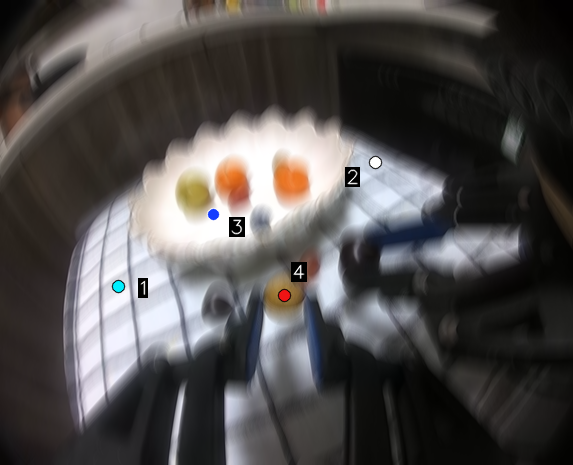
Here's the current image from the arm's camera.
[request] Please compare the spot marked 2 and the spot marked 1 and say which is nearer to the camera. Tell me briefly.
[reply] the spot marked 1
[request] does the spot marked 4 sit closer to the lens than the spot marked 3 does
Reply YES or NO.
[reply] YES
